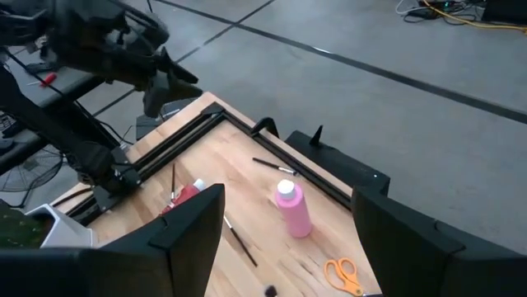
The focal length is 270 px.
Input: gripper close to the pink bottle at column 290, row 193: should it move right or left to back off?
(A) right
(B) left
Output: B
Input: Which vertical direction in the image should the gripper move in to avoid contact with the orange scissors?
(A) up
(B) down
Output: A
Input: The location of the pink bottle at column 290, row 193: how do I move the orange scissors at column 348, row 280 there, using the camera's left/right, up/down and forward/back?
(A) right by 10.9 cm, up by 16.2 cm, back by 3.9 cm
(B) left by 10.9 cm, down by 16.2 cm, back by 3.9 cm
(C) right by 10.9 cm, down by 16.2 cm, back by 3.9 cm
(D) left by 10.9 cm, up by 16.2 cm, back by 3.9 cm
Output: D
